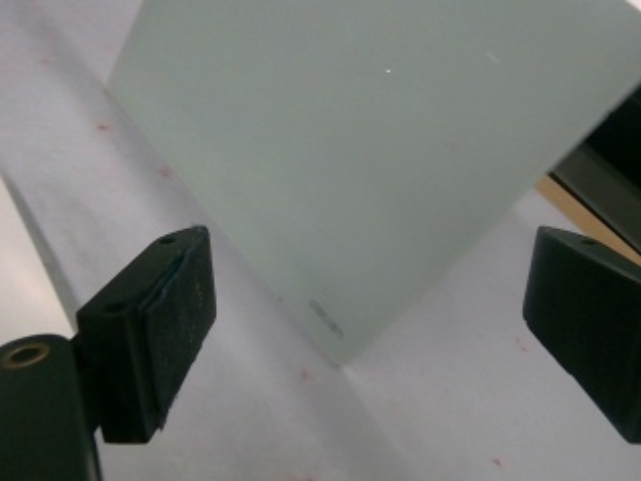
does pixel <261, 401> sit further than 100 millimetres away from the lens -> Yep.
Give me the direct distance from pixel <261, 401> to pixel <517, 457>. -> I'd say 132 millimetres.
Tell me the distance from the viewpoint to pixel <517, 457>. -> The depth is 210 millimetres.
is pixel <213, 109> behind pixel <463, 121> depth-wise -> Yep.
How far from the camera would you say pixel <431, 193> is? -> Depth: 169 millimetres.
